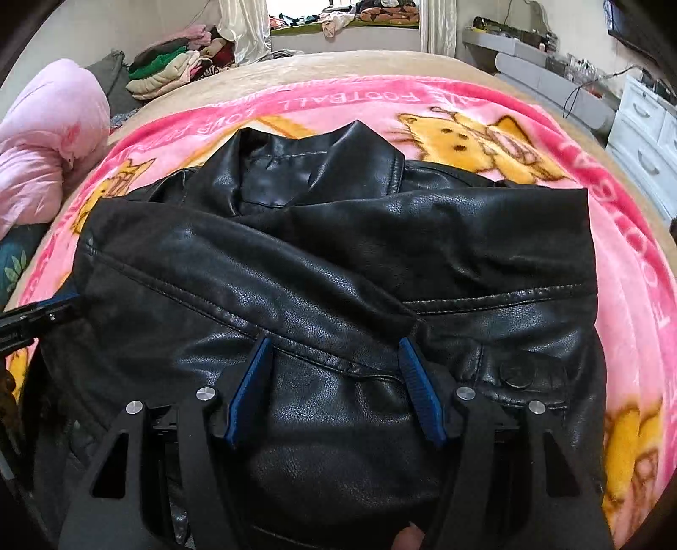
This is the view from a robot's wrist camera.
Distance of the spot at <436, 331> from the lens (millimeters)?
108 mm.

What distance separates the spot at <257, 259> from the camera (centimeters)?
12.4 cm.

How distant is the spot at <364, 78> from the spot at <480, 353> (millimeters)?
564 mm.

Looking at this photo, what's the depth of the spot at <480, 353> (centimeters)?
9.7 cm.

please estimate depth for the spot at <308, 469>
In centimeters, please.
7.3 cm.

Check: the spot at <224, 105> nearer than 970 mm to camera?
Yes.

